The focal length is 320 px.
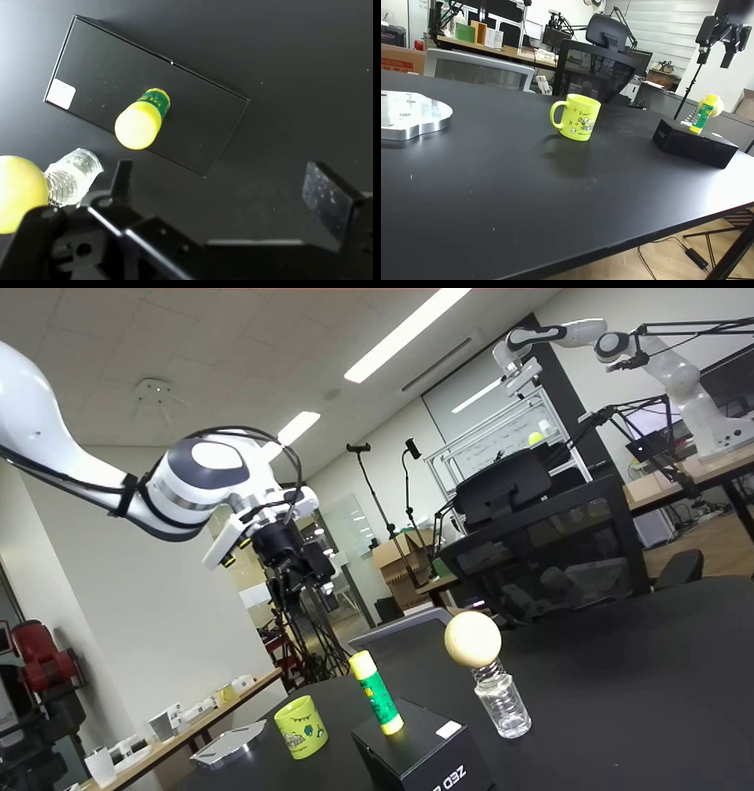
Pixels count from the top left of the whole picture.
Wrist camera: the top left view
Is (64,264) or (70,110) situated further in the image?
(70,110)

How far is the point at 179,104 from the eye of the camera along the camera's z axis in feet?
1.091

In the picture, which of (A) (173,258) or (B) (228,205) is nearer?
(A) (173,258)

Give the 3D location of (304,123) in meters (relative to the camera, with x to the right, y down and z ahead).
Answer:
(0.147, -0.021, 0.413)

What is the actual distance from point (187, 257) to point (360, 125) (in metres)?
0.396

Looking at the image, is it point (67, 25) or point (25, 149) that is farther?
point (25, 149)

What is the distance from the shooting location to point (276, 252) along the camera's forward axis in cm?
9.6

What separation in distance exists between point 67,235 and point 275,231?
0.405 meters

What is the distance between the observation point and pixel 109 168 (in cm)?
44.3

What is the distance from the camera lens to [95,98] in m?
0.334

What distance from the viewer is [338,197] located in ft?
0.447

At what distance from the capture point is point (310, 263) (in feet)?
0.300

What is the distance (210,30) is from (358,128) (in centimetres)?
21.9

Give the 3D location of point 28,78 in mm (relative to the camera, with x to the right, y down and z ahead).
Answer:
(-209, -82, 407)

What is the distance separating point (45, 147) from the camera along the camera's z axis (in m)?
0.436

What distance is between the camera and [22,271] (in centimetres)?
8.0

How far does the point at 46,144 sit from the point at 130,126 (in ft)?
0.865
